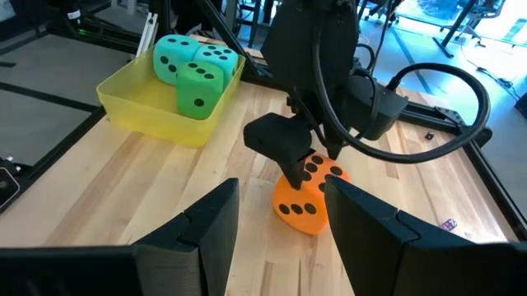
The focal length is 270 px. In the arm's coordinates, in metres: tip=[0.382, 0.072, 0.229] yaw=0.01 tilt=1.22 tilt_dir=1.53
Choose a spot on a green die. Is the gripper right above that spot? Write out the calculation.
Green die: pixel (200, 75)
Going straight down, the gripper lands: below the picture
Error right in the picture ≈ -0.098 m
Error up in the picture ≈ 0.352 m
Picture right, in the arm's axes = (cos(yaw), sin(yaw)) = (cos(0.01), sin(0.01)) = (1.000, 0.010)
Picture up, in the arm's axes = (-sin(yaw), cos(yaw)) = (-0.010, 1.000)
Move = error right · picture right + error up · picture up = -0.098 · (1.000, 0.010) + 0.352 · (-0.010, 1.000) = (-0.102, 0.351) m
Goal = tip + move = (0.382, 0.072) + (-0.102, 0.351) = (0.280, 0.423) m
Length of the move = √((-0.102)² + 0.351²) = 0.366 m
Lined up (within 0.02 m)? 0.366 ≥ 0.02, so no
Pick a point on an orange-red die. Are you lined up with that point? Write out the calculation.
Orange-red die: pixel (299, 205)
Going straight down, the gripper lands: below the picture
Error right in the picture ≈ 0.060 m
Error up in the picture ≈ 0.132 m
Picture right, in the arm's axes = (cos(yaw), sin(yaw)) = (cos(0.01), sin(0.01)) = (1.000, 0.010)
Picture up, in the arm's axes = (-sin(yaw), cos(yaw)) = (-0.010, 1.000)
Move = error right · picture right + error up · picture up = 0.060 · (1.000, 0.010) + 0.132 · (-0.010, 1.000) = (0.059, 0.133) m
Goal = tip + move = (0.382, 0.072) + (0.059, 0.133) = (0.441, 0.205) m
Length of the move = √(0.059² + 0.133²) = 0.145 m
Lined up (within 0.02 m)? 0.145 ≥ 0.02, so no
